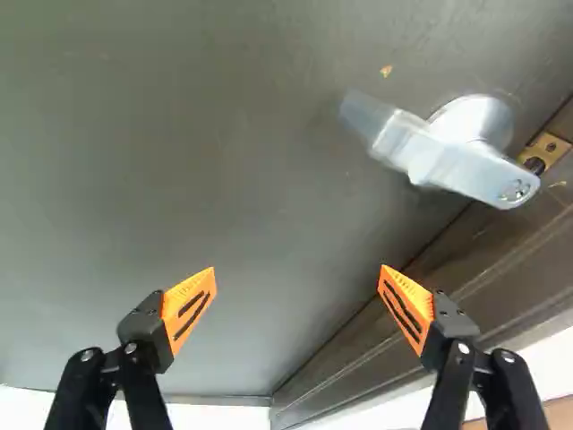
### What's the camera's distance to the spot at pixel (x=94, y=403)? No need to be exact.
approximately 9 cm

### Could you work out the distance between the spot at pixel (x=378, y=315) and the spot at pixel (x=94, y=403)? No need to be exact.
approximately 33 cm

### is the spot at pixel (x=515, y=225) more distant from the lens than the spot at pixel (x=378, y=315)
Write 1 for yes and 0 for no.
0

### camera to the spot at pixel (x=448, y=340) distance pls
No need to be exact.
approximately 11 cm

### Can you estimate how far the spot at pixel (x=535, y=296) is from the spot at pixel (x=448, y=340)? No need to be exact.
approximately 13 cm

